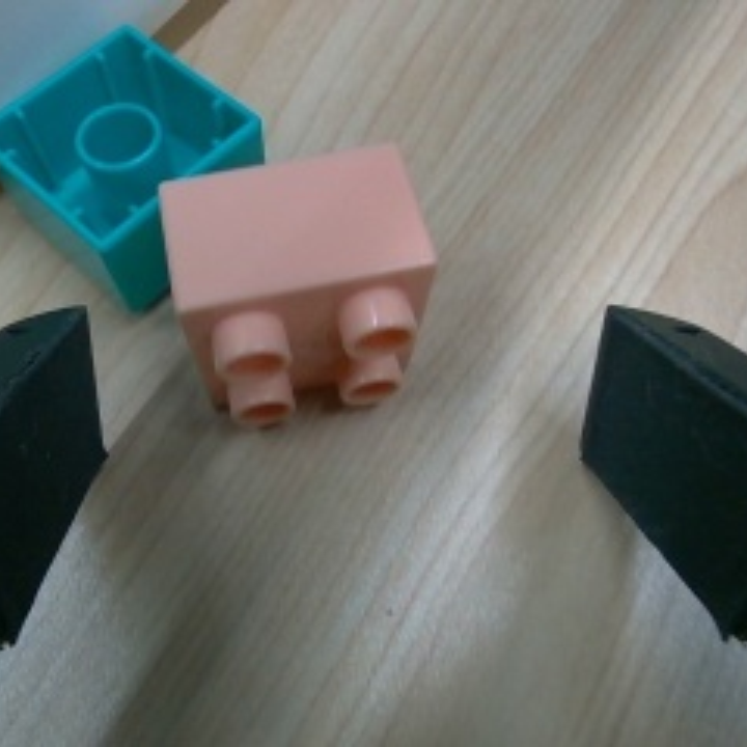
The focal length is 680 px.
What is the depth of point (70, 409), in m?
0.083
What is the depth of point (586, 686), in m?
0.090
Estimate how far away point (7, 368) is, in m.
0.073
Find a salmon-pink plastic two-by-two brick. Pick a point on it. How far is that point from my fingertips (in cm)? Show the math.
Where the fingertips would meet: at (331, 344), depth ≈ 10.8 cm
Salmon-pink plastic two-by-two brick: at (300, 250), depth ≈ 8.1 cm
Ahead = object depth − fingertip depth = 8.1 − 10.8 = -2.7 cm
Right of the fingertips ≈ -0.5 cm
Down from the fingertips ≈ -1.0 cm
Distance = √(ahead² + right² + down²) = √((-2.7)² + (-0.5)² + (-1.0)²) = 2.9 cm
